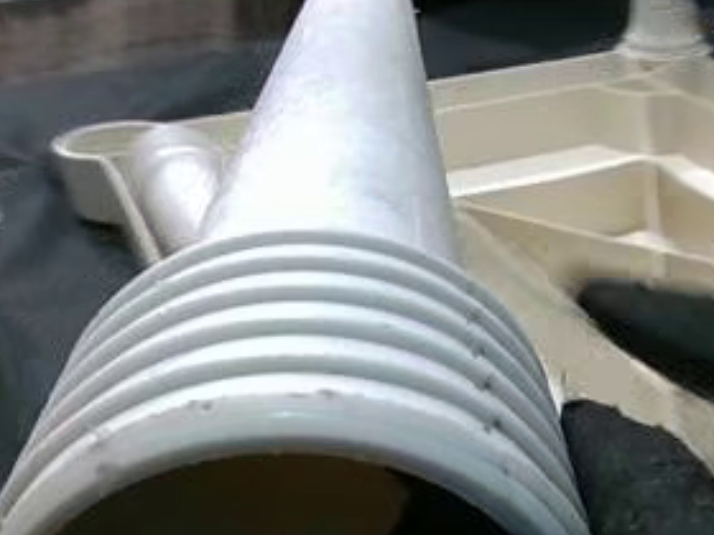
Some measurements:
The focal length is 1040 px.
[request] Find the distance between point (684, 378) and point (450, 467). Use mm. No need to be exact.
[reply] 153
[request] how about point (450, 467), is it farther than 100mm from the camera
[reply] nope
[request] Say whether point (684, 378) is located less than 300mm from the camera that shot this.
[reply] yep
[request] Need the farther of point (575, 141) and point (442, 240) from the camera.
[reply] point (575, 141)
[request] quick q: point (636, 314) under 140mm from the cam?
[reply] nope
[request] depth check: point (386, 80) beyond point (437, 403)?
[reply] yep
